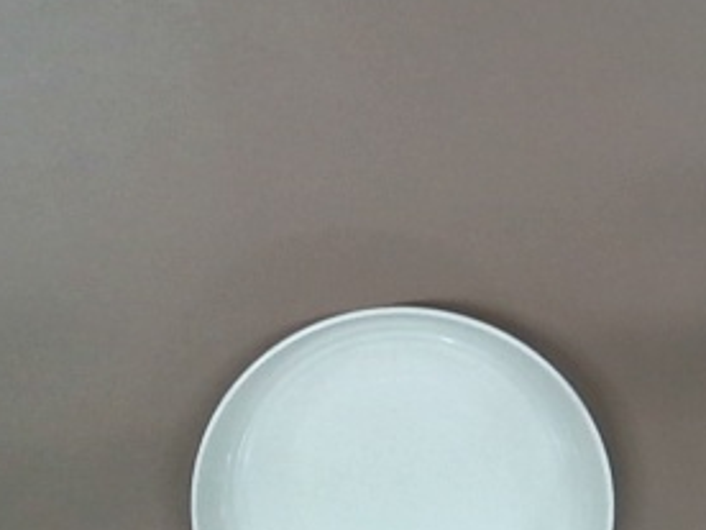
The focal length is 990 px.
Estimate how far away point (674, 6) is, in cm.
44.5
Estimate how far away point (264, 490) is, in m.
0.477
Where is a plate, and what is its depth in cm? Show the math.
Position in the image: (405, 485)
Edges: (193, 505), (612, 505)
Apparent span = 612 − 193 = 419 px
Actual span ≈ 19.5 cm
Distance from the camera = focal length × actual span ÷ apparent span = 990 × 19.5 ÷ 419 = 46.1 cm
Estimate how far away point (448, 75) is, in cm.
45.2
